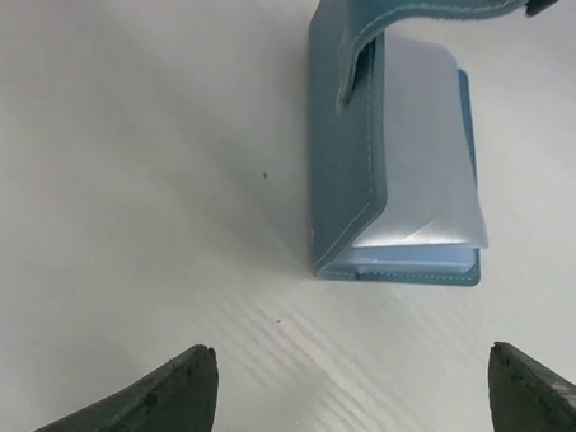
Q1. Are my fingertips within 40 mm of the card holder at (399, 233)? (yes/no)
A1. No.

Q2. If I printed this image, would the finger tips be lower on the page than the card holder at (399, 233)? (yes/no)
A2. Yes.

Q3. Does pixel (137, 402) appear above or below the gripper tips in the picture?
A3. Below.

